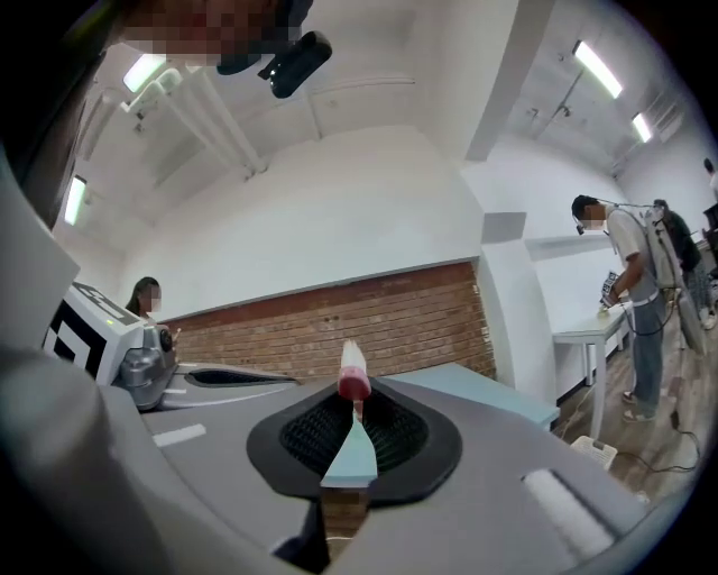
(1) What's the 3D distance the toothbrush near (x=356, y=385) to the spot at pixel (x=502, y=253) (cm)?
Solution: I'd say 131.7 cm.
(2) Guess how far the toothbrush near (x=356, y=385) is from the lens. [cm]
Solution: Close to 8.9 cm.
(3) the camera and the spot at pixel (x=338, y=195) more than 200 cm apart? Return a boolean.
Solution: false
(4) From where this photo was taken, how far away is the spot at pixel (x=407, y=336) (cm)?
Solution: The depth is 108.0 cm.
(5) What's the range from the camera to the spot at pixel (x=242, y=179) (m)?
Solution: Roughly 1.415 m.
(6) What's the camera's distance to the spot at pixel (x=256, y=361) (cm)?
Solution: The depth is 114.6 cm.
